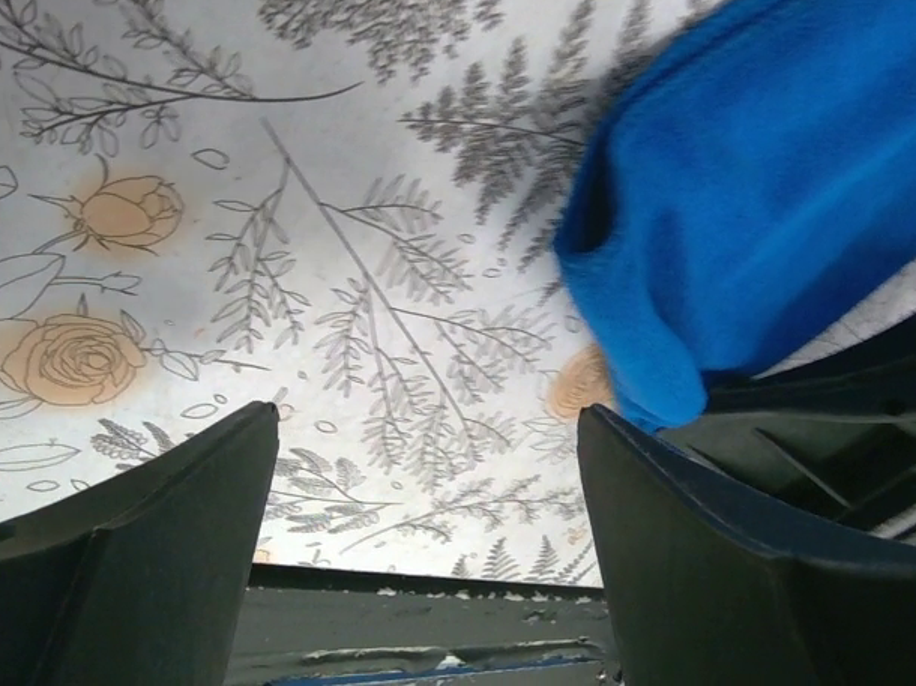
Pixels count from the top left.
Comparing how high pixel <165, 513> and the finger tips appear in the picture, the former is lower.
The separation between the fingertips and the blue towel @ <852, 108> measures 165 mm.
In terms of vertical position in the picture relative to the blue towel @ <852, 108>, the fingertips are further down.
